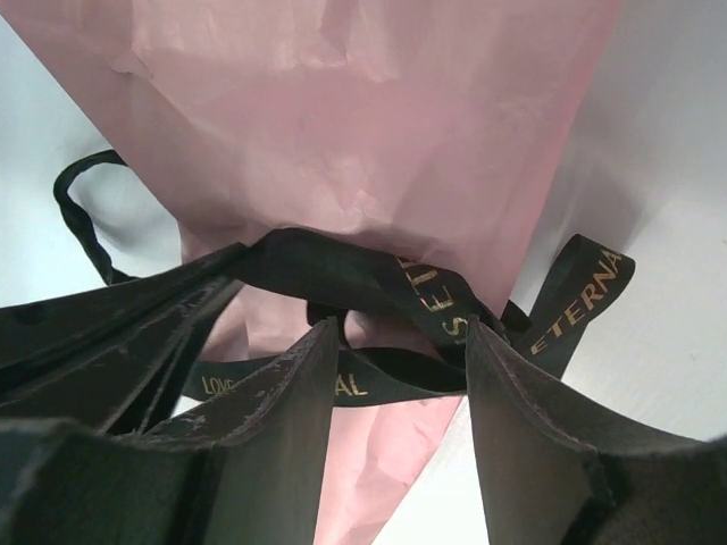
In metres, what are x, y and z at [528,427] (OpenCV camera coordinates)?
(0.025, 0.024, 0.073)

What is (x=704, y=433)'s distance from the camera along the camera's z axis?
20.0 centimetres

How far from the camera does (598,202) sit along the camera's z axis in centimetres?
19.2

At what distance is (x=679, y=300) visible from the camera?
7.46 inches

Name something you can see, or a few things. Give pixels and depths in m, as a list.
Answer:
- knot (449, 311): 0.150 m

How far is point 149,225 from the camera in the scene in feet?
0.95

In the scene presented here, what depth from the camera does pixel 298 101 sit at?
14.8 centimetres

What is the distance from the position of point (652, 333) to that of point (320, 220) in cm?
14.7

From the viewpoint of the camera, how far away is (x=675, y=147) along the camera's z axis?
0.576 feet

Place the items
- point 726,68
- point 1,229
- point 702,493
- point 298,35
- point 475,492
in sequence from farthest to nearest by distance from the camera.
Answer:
point 1,229, point 475,492, point 726,68, point 298,35, point 702,493

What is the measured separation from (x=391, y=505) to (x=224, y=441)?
17.6 centimetres

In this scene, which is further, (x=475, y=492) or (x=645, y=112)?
(x=475, y=492)

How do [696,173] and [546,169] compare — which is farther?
[696,173]

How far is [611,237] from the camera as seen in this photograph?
193 millimetres

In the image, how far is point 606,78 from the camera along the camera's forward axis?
0.18 meters

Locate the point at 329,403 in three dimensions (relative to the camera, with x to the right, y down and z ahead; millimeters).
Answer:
(-9, 35, 132)

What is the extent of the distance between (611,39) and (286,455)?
0.18 m

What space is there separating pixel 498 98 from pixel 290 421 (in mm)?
104
